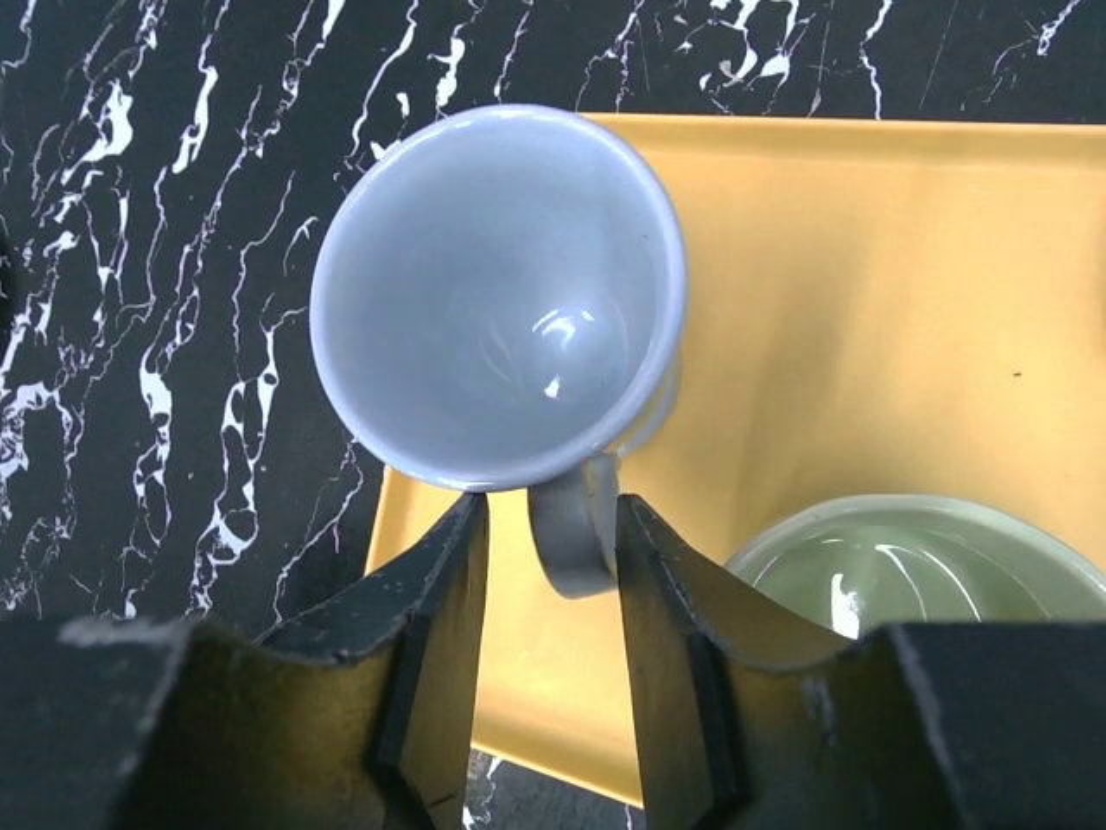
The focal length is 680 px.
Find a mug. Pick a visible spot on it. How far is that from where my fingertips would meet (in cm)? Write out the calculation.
Where the fingertips would meet: at (551, 510), depth ≈ 14.9 cm
Mug: at (502, 284), depth ≈ 18.7 cm
Ahead = object depth - fingertip depth = 18.7 - 14.9 = 3.8 cm
Right of the fingertips ≈ -1.4 cm
Down from the fingertips ≈ -5.7 cm
Straight-line distance = √(ahead² + right² + down²) = √(3.8² + (-1.4)² + (-5.7)²) = 7.0 cm
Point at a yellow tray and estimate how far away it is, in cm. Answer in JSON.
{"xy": [896, 336], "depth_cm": 20.8}
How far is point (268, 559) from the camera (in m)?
0.28
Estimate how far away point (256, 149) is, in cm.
30.0
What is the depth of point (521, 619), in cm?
23.7
